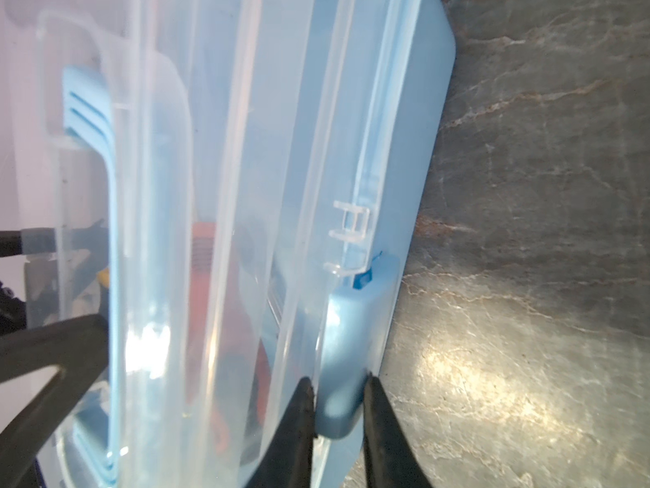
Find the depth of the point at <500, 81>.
12.0 centimeters
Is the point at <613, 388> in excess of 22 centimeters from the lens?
Nope
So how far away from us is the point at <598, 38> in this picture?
10.0 centimeters
